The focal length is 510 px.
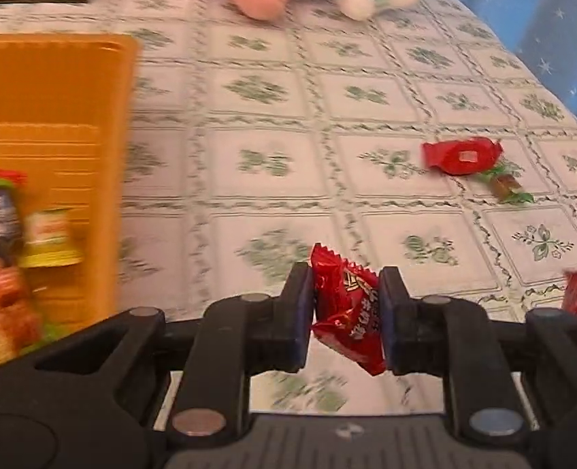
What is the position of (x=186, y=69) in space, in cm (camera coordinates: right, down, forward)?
(-9.4, -14.4, 42.9)

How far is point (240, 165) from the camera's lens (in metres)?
0.362

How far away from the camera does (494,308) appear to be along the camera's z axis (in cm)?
30.7

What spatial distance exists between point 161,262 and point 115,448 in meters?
0.243

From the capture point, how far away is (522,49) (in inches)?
33.51

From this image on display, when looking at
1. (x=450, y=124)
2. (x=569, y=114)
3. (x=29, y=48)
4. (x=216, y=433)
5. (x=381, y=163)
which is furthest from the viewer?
(x=569, y=114)

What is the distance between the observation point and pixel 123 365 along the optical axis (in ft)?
0.262

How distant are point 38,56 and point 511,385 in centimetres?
36.6

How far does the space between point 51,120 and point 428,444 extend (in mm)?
373

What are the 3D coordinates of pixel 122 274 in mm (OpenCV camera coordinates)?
(-98, 26, 287)

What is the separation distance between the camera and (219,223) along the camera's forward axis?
12.74 inches

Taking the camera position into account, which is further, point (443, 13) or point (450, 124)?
point (443, 13)

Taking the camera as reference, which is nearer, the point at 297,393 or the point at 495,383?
the point at 495,383

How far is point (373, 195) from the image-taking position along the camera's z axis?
361 mm

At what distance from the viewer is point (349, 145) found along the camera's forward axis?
0.394 meters

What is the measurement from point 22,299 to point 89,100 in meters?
0.177

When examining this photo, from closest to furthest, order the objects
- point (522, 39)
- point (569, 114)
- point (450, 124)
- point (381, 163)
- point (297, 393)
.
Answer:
point (297, 393)
point (381, 163)
point (450, 124)
point (569, 114)
point (522, 39)

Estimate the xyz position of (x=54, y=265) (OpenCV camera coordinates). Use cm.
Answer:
(-12.7, 2.0, 25.7)

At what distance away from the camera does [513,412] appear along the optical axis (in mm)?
63

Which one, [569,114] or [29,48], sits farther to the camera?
[569,114]

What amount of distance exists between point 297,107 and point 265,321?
331mm

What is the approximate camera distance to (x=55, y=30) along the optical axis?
1.460ft

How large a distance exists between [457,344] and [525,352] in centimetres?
1.5
